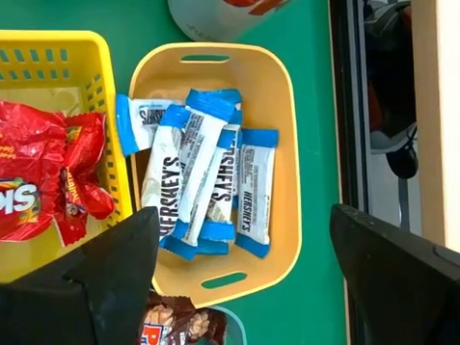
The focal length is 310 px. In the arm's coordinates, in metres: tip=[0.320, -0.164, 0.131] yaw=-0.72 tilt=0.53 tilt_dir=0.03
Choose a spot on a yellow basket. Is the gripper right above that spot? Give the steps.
Yellow basket: pixel (20, 56)
Where the gripper would land: (173, 201)
Offset right in the image ≈ -0.079 m
Offset up in the image ≈ 0.077 m
Image right, in the arm's axes = (cos(yaw), sin(yaw)) = (cos(-0.72), sin(-0.72)) = (0.752, -0.659)
Image up, in the arm's axes = (-sin(yaw), cos(yaw)) = (0.659, 0.752)
Move = offset right · image right + offset up · image up = -0.079 · (0.752, -0.659) + 0.077 · (0.659, 0.752) = (-0.009, 0.110) m
Goal = tip + move = (0.320, -0.164) + (-0.009, 0.110) = (0.311, -0.054) m
Distance to move = √((-0.009)² + 0.110²) = 0.110 m
Lined up (within 0.02 m)? 0.110 ≥ 0.02, so no
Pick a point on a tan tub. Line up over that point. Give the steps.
Tan tub: pixel (284, 143)
Where the gripper would land: (173, 201)
Offset right in the image ≈ 0.078 m
Offset up in the image ≈ 0.037 m
Image right, in the arm's axes = (cos(yaw), sin(yaw)) = (cos(-0.72), sin(-0.72)) = (0.752, -0.659)
Image up, in the arm's axes = (-sin(yaw), cos(yaw)) = (0.659, 0.752)
Move = offset right · image right + offset up · image up = 0.078 · (0.752, -0.659) + 0.037 · (0.659, 0.752) = (0.083, -0.024) m
Goal = tip + move = (0.320, -0.164) + (0.083, -0.024) = (0.403, -0.188) m
Distance to move = √(0.083² + (-0.024)²) = 0.086 m
Lined up before the move (within 0.02 m)? 0.086 ≥ 0.02, so no
